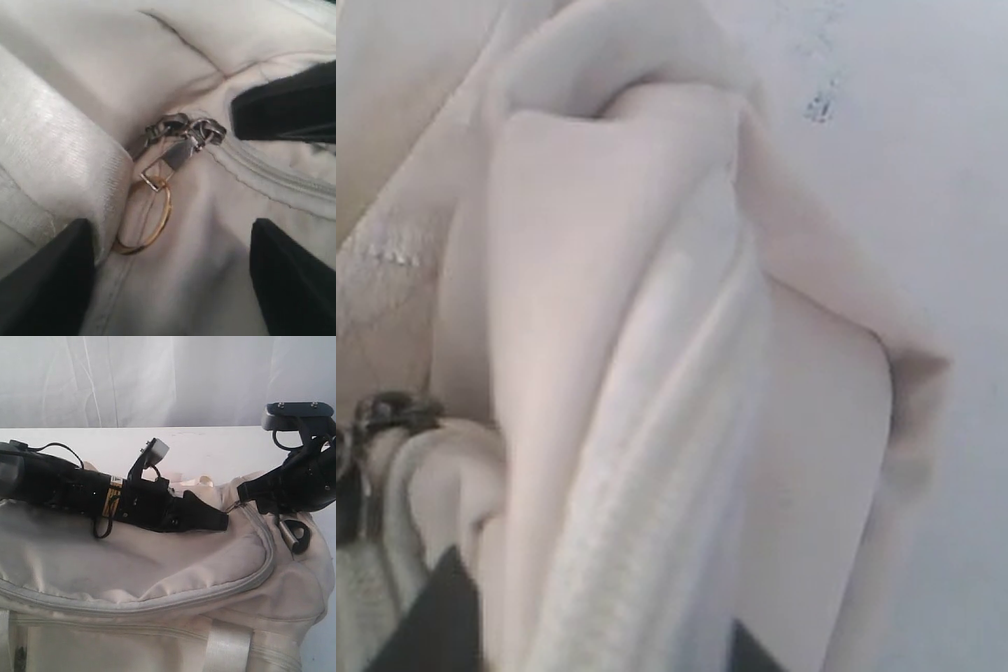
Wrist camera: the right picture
the spot at pixel (x=880, y=160) camera depth: 30 cm.
the spot at pixel (x=751, y=5) camera depth: 31 cm.
the spot at pixel (x=528, y=625) camera depth: 9 cm.
the spot at pixel (x=922, y=569) camera depth: 27 cm.
the spot at pixel (x=488, y=621) camera depth: 9 cm.
the spot at pixel (x=998, y=119) camera depth: 30 cm.
